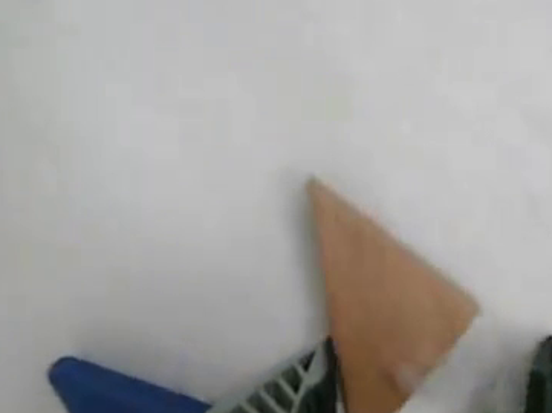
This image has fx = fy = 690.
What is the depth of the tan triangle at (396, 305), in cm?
12.1
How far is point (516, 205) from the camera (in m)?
0.12
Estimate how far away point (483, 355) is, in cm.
12.8
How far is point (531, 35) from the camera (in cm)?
11.2
